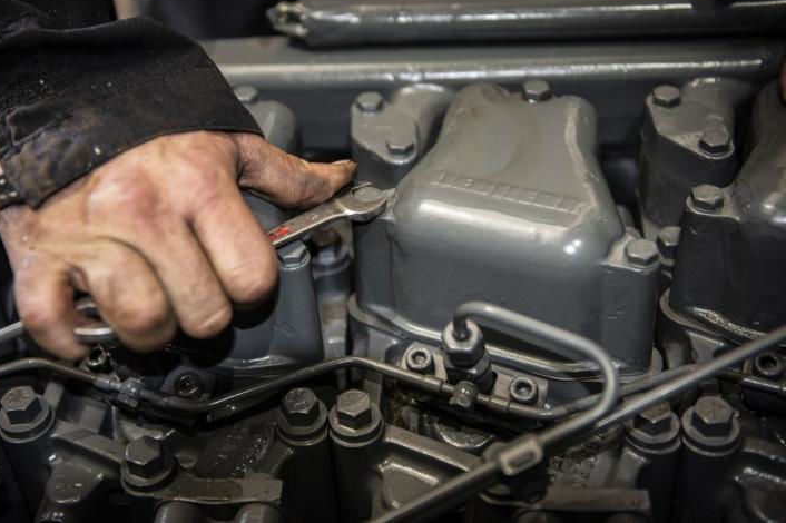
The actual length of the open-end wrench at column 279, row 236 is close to 16 cm.
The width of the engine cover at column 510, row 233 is 12 cm.
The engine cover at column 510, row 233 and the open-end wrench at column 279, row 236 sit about 11 cm from each other.
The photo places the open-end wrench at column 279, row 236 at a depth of 63 cm.
